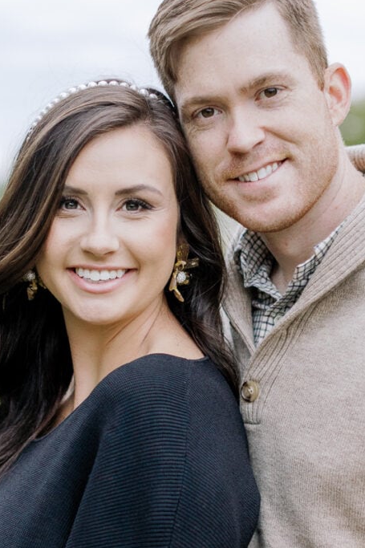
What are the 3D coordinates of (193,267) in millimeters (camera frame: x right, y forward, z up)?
(31, 2743, 18)

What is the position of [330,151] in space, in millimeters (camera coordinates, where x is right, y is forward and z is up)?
(387, 2611, 321)

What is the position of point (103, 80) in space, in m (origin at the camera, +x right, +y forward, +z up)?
(-0.21, 2.68, 0.52)

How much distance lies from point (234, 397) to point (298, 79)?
842 millimetres

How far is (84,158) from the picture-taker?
248 cm

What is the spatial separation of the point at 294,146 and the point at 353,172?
0.21 m

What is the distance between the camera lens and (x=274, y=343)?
239 centimetres

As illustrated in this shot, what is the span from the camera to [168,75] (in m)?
2.73

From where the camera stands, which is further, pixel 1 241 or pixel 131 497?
pixel 1 241

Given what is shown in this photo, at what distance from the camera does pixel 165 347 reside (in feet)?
8.27

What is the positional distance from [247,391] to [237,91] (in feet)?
2.48

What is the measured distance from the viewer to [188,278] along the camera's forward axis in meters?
2.74

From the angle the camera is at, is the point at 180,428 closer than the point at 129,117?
Yes

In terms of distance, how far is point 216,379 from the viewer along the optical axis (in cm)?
238

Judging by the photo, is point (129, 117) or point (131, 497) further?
point (129, 117)

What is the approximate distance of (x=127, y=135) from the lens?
2.52 metres

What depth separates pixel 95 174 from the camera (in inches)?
97.0

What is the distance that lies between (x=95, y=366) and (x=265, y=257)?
57 cm

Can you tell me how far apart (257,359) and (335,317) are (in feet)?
0.73

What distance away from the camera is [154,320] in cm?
267

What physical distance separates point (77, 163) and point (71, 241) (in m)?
0.20
